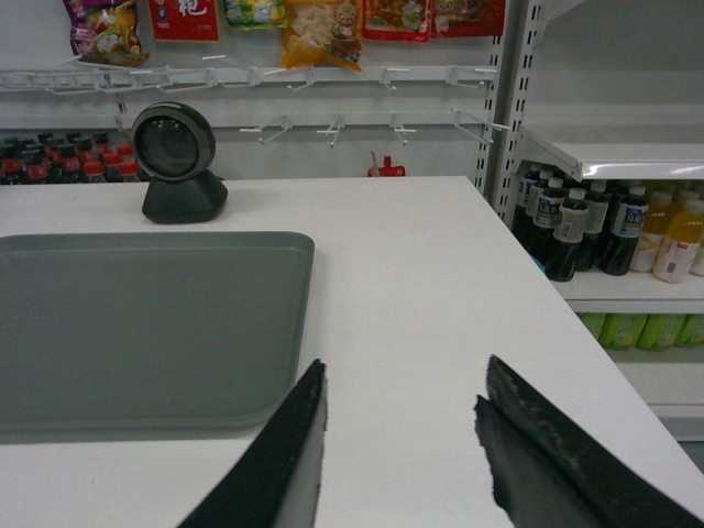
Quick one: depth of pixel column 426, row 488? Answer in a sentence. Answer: Along the camera's viewing axis, pixel column 426, row 488 is 9.4 inches out.
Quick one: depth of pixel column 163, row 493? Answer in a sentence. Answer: Along the camera's viewing axis, pixel column 163, row 493 is 9.3 inches out.
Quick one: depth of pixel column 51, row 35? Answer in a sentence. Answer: Along the camera's viewing axis, pixel column 51, row 35 is 38.6 inches out.
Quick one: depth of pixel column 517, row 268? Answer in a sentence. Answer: Along the camera's viewing axis, pixel column 517, row 268 is 17.8 inches out.
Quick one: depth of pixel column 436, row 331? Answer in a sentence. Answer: Along the camera's viewing axis, pixel column 436, row 331 is 14.3 inches out.
